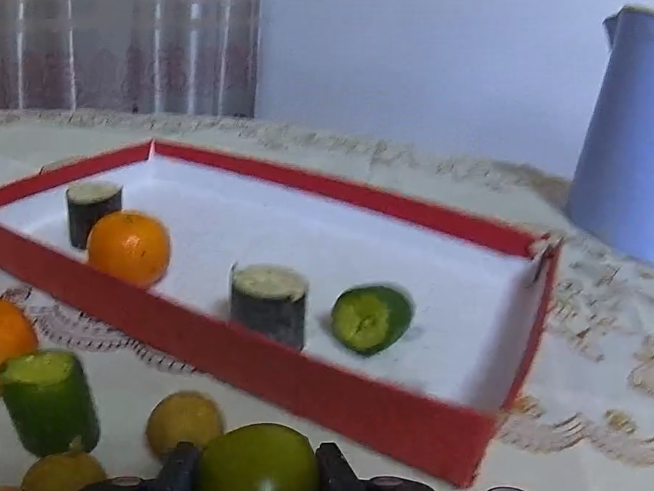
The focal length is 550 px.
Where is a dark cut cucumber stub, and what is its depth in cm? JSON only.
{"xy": [371, 318], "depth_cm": 23.9}
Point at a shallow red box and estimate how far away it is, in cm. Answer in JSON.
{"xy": [485, 278], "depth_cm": 31.8}
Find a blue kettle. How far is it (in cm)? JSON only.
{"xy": [647, 183], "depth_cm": 37.7}
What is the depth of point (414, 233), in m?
0.340
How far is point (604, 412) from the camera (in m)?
0.222
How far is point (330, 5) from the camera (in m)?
1.098
